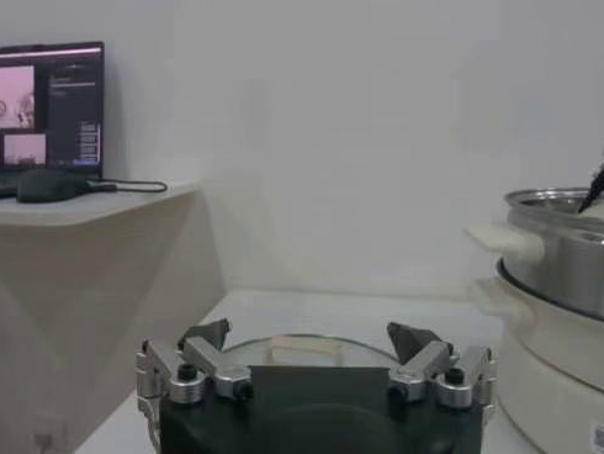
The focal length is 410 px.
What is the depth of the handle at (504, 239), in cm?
37.2
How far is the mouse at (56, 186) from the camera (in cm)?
53.4
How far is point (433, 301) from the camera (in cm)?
68.5
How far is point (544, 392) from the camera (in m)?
0.344
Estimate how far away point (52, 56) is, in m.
0.770
